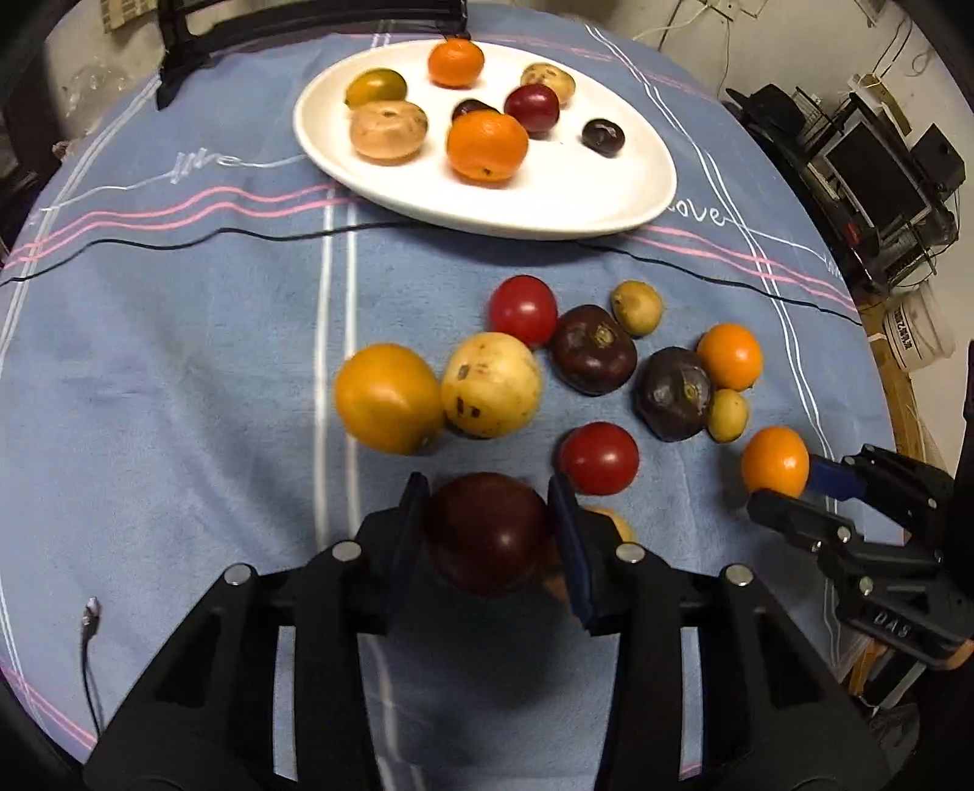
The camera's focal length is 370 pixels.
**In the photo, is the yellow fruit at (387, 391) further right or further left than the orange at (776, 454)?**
left

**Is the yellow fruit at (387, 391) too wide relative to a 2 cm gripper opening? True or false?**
True.

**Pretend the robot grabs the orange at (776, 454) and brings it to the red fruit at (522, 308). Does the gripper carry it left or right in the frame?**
left

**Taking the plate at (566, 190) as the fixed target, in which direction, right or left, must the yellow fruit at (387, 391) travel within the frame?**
right

